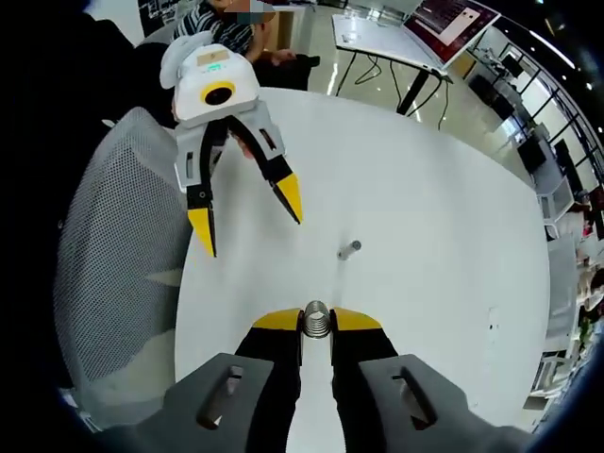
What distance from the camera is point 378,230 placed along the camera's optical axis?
0.29 metres

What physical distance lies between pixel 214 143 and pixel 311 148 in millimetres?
191

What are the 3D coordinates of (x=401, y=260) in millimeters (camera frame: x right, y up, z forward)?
(140, -57, 280)

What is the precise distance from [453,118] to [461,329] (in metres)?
2.33

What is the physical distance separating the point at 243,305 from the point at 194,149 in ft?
0.64

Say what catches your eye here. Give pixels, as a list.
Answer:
- coiled wire spring [318,321]

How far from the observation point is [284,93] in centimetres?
38.2

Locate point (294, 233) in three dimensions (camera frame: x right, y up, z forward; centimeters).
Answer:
(-2.0, -1.4, 27.6)

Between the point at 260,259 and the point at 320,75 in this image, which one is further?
the point at 320,75

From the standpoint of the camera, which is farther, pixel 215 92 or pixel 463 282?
pixel 463 282

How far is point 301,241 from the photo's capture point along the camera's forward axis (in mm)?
274

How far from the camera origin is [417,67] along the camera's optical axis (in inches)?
11.64

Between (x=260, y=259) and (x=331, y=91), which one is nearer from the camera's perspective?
(x=260, y=259)

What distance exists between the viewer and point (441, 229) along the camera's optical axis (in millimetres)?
308

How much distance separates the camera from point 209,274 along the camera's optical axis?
9.60 inches

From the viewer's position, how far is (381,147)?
0.35 m

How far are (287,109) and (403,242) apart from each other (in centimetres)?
33.4

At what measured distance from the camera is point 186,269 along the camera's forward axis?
242 mm
